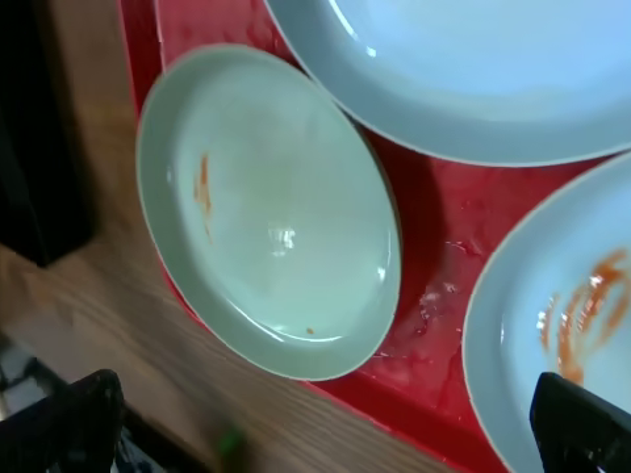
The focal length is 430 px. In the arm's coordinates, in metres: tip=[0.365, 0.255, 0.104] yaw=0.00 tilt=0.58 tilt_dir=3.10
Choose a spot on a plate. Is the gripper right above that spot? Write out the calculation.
Plate: at (268, 208)
Where the gripper would land: (473, 231)
Error right in the image ≈ -0.113 m
Error up in the image ≈ -0.012 m (measured parallel to the ground, though from here the point appears above the landing spot)
Image right, in the arm's axes = (cos(yaw), sin(yaw)) = (cos(0.00), sin(0.00)) = (1.000, 0.000)
Image up, in the arm's axes = (-sin(yaw), cos(yaw)) = (0.000, 1.000)
Move = error right · image right + error up · image up = -0.113 · (1.000, 0.000) + (-0.012) · (0.000, 1.000) = (-0.113, -0.012) m
Goal = tip + move = (0.365, 0.255) + (-0.113, -0.012) = (0.252, 0.243) m
Length of the move = √((-0.113)² + (-0.012)²) = 0.114 m
Lined up (within 0.02 m)? 0.114 ≥ 0.02, so no
